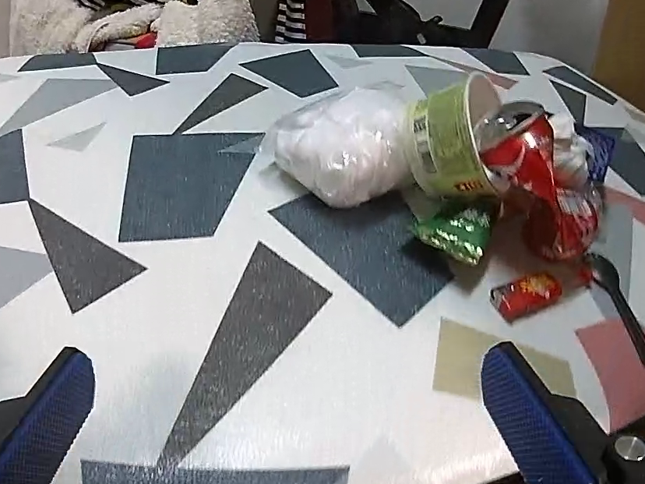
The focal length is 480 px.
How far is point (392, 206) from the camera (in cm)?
34.3
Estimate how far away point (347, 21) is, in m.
1.22
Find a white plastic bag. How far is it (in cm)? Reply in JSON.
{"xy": [343, 153], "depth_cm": 30.8}
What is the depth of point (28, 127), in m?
0.43
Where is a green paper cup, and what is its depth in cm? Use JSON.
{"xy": [448, 141], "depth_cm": 28.4}
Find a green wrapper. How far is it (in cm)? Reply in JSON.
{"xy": [452, 234], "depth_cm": 28.7}
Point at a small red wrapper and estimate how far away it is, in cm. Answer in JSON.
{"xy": [526, 293], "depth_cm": 26.0}
